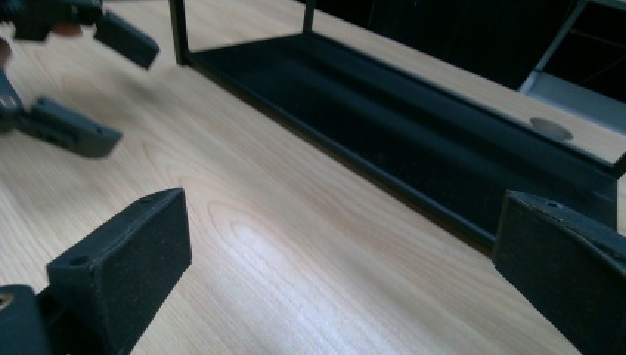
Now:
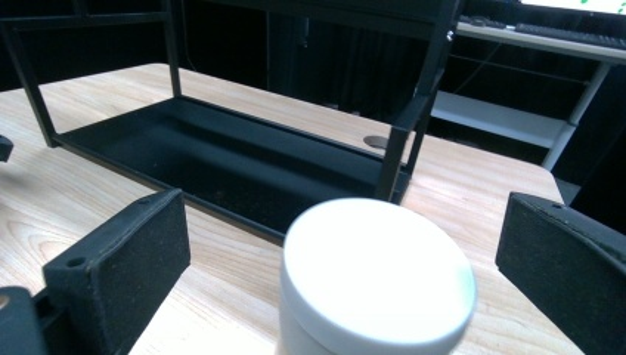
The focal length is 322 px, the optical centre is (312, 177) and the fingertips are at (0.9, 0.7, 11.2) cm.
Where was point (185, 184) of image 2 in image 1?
[338, 135]
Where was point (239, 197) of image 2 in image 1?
[407, 167]
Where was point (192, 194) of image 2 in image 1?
[351, 150]
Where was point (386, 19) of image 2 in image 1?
out of view
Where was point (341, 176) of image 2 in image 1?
[523, 162]
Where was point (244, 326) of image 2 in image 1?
out of view
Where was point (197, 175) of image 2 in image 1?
[348, 126]
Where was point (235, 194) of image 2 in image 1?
[401, 161]
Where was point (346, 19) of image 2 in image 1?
out of view
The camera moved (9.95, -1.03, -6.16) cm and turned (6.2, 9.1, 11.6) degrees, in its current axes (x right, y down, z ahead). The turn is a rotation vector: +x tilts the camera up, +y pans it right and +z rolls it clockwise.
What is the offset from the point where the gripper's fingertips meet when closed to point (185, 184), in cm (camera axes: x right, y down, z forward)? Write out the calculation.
Same point in image 1: (338, 135)
Lens distortion: small
Corrected for the turn = (338, 135) rotated by (-6.2, -9.1, -11.6) degrees = (282, 171)
Parallax in x = 282 - 185 = 97 px
Pixels from centre = 282 - 312 = -30 px
Depth = (focal length · move right - pixels from centre · move ahead) / parallax = (322 · 9.95 - (-30) · (-6.16)) / 97 = (3203.9 - 184.8) / 97 = 3019.1 / 97 = 31.1 cm
Right of the camera = (x - centre x) · depth / focal length = (185 - 312) · 31.1 / 322 = -12.3 cm
Down from the camera = (y - centre y) · depth / focal length = (184 - 177) · 31.1 / 322 = 0.7 cm
Offset = (right, down, depth) - fingertips = (-12.3, 0.7, 31.1) - (0.9, 0.7, 11.2) = (-13.2, 0.0, 19.9) cm
If I closed now, would that point be between the fingertips? no
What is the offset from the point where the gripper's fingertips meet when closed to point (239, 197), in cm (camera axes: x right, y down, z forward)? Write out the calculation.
Same point in image 1: (407, 167)
Lens distortion: small
Corrected for the turn = (407, 167) rotated by (-6.2, -9.1, -11.6) degrees = (353, 188)
Parallax in x = 353 - 239 = 114 px
Pixels from centre = 353 - 312 = 41 px
Depth = (focal length · move right - pixels from centre · move ahead) / parallax = (322 · 9.95 - 41 · (-6.16)) / 114 = (3203.9 - (-252.56)) / 114 = 3456.46 / 114 = 30.3 cm
Right of the camera = (x - centre x) · depth / focal length = (239 - 312) · 30.3 / 322 = -6.9 cm
Down from the camera = (y - centre y) · depth / focal length = (197 - 177) · 30.3 / 322 = 1.9 cm
Offset = (right, down, depth) - fingertips = (-6.9, 1.9, 30.3) - (0.9, 0.7, 11.2) = (-7.8, 1.2, 19.1) cm
If I closed now, would that point be between the fingertips? no
